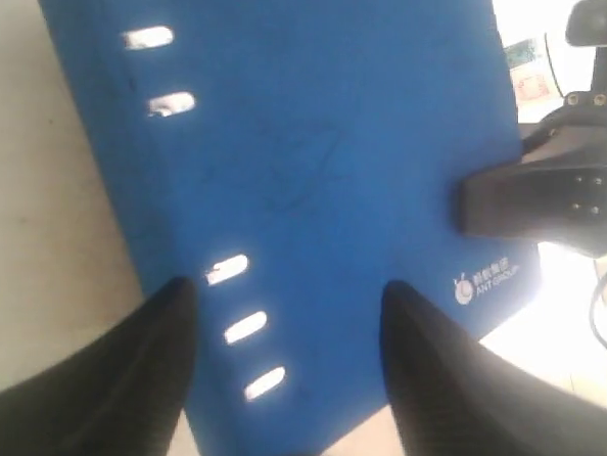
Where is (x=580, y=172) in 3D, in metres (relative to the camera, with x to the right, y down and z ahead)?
(0.109, -0.022, 0.199)

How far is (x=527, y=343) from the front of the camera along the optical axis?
0.622 metres

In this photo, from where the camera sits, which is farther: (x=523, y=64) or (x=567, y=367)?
(x=567, y=367)

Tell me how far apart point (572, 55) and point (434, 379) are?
423 mm

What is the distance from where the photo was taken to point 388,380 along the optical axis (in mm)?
118

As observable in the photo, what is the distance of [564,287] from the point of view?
865 mm

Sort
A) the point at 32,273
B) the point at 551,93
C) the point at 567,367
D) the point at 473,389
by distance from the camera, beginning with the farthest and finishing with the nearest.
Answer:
1. the point at 567,367
2. the point at 551,93
3. the point at 32,273
4. the point at 473,389

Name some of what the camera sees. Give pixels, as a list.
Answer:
- riveted cover (316, 136)

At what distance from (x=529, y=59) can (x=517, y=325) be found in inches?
12.45

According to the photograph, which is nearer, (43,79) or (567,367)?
(43,79)

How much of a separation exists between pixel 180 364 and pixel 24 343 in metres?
0.104

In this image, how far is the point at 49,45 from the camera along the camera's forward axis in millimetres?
209

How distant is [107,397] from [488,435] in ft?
0.163

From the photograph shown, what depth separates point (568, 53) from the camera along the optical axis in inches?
16.54

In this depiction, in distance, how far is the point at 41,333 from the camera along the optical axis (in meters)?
0.184

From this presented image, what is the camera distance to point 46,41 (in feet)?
0.682

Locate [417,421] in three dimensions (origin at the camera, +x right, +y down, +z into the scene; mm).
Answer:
(22, 37, 99)

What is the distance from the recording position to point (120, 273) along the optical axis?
0.697 feet
